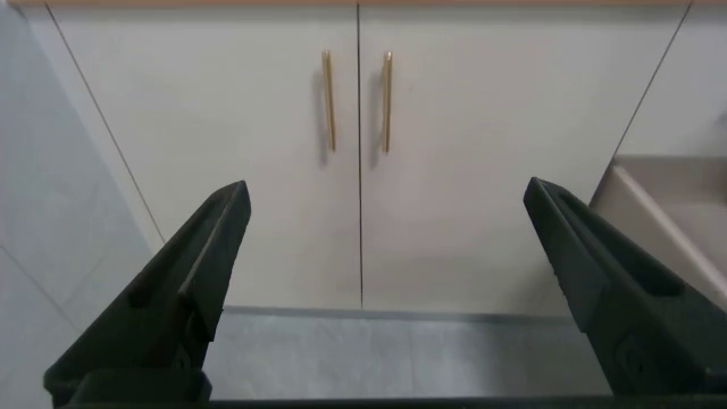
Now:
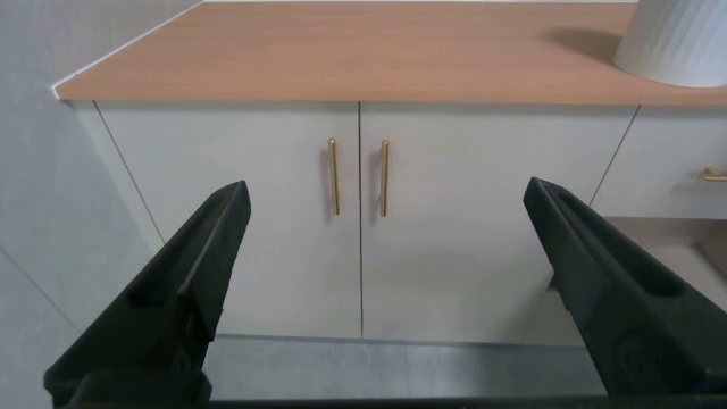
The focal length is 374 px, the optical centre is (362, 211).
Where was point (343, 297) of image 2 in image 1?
[341, 259]
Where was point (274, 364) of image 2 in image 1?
[266, 341]
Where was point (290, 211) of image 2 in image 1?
[280, 151]
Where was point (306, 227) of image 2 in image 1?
[298, 172]
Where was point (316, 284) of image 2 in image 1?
[311, 244]
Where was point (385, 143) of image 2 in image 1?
[388, 58]
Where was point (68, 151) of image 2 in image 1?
[18, 65]
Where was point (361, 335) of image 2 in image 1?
[361, 306]
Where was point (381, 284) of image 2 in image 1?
[383, 243]
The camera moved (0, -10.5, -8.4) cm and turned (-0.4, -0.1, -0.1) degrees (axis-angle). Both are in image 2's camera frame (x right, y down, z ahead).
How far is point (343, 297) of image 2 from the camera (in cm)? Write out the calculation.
Same point in image 1: (341, 259)
Lens distortion: small
With the camera's turn undone = (341, 259) rotated by (0.4, 0.1, 0.1) degrees = (342, 256)
Shift in y = 256 − 297 = -41 px
Pixels from centre = 256 − 211 = 45 px
Depth = (focal length × move down − pixels from centre × move ahead) ÷ shift = (374 × (-10.5) − 45 × (-8.4)) ÷ (-41) = (-3927 − (-378)) ÷ (-41) = -3549 ÷ (-41) = 86.6 cm
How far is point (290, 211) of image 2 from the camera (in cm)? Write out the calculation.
Same point in image 1: (280, 151)
Lens distortion: small
With the camera's turn undone = (280, 151) rotated by (0.4, 0.1, 0.1) degrees = (281, 148)
Shift in y = 148 − 211 = -63 px
Pixels from centre = 148 − 211 = -63 px
Depth = (focal length × move down − pixels from centre × move ahead) ÷ shift = (374 × (-10.5) − (-63) × (-8.4)) ÷ (-63) = (-3927 − 529.2) ÷ (-63) = -4456.2 ÷ (-63) = 70.7 cm
